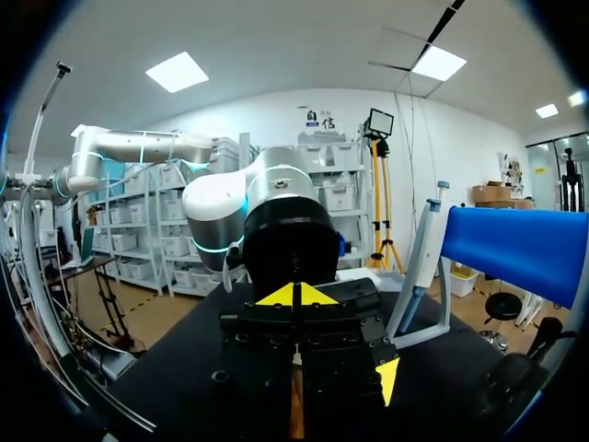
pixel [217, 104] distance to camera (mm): 2332
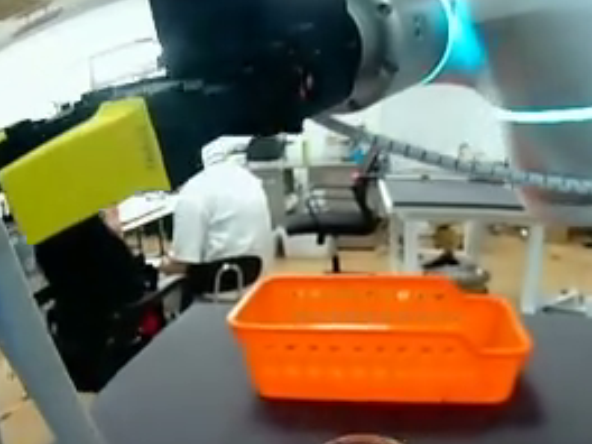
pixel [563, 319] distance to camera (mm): 605
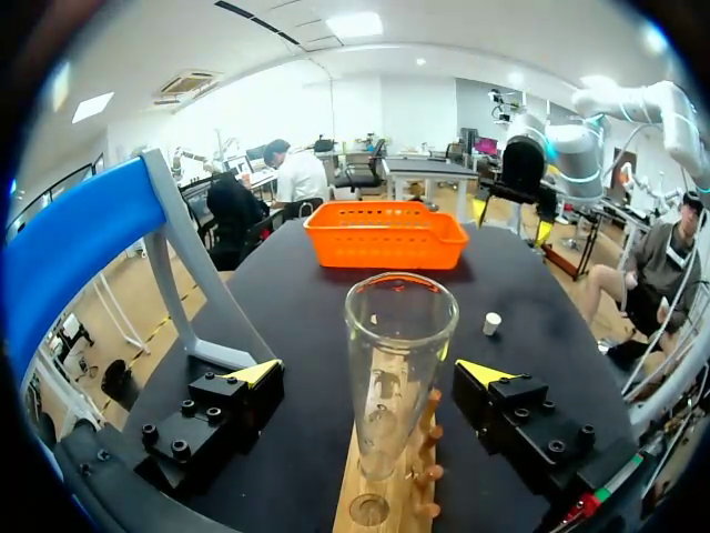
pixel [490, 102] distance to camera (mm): 3561
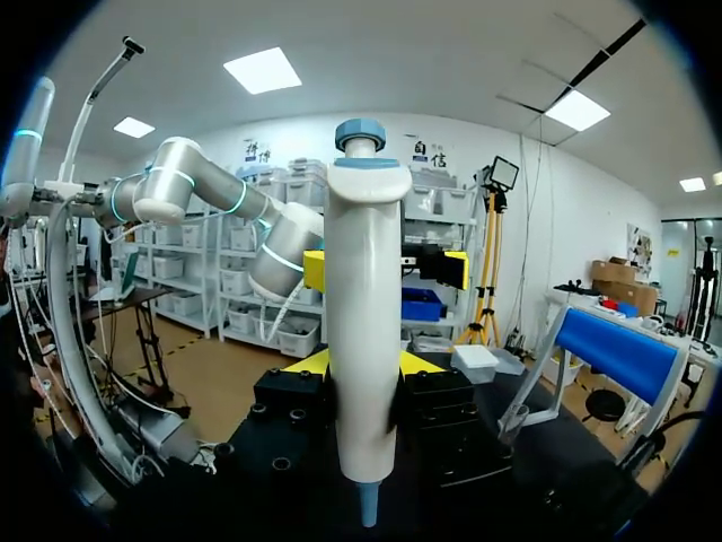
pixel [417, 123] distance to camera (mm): 2267
